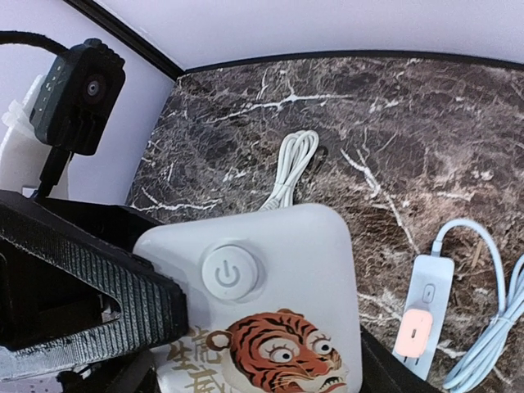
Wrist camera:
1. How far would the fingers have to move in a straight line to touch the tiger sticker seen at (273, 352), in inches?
1.6 inches
